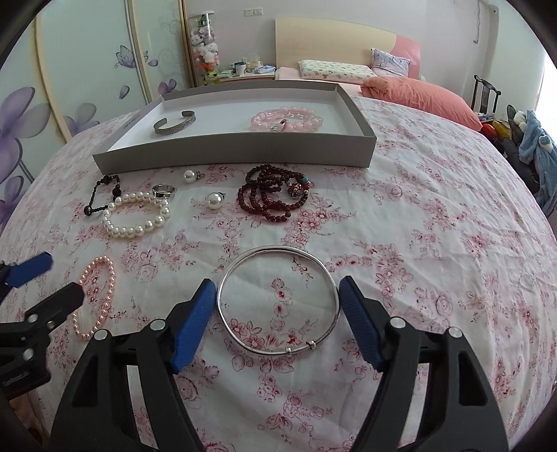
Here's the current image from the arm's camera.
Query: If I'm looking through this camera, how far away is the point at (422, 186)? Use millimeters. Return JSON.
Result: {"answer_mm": 178}
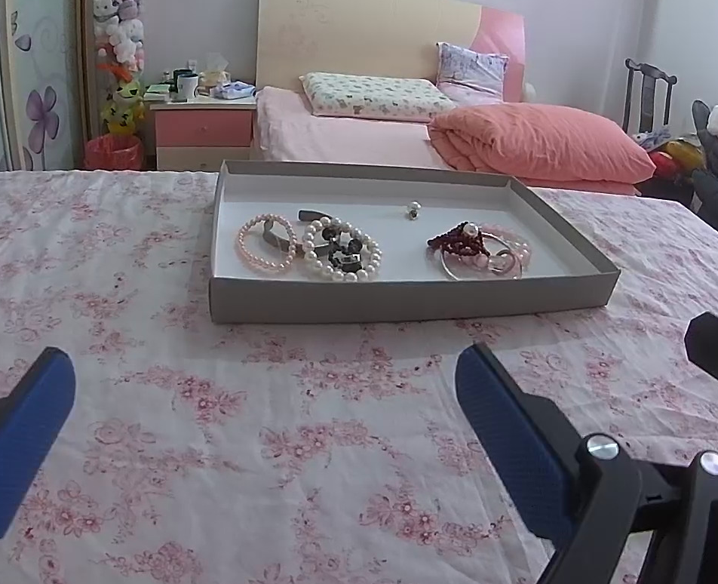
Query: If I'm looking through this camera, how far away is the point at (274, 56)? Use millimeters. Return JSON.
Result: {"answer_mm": 1973}
